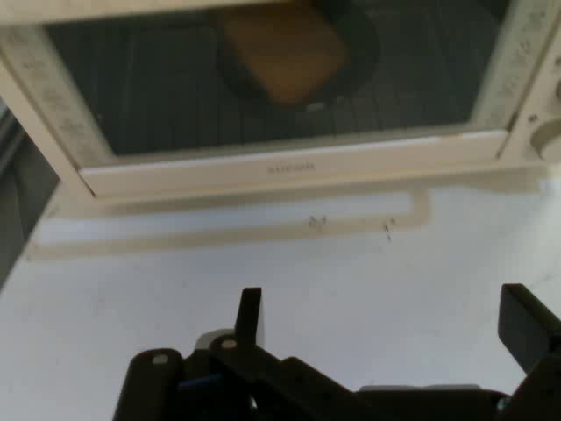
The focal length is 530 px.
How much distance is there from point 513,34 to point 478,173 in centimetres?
19.5

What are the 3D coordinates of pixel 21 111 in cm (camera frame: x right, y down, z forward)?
(-20.1, -7.6, 41.5)

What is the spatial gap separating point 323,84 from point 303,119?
41 mm

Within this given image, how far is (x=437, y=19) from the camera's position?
381mm

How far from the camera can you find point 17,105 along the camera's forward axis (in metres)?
0.41

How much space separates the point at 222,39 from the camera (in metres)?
0.39

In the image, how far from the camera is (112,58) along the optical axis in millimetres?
392

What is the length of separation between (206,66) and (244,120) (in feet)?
0.21

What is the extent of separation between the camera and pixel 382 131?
47.4 cm

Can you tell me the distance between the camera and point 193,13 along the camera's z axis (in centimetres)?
36.5

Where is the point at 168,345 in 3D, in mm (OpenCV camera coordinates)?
(-100, 120, 472)

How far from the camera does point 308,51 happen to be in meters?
0.40

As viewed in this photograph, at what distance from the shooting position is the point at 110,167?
1.619ft

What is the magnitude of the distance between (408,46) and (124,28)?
206 mm

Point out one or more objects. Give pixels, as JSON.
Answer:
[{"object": "dark round dish", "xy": [351, 65]}]
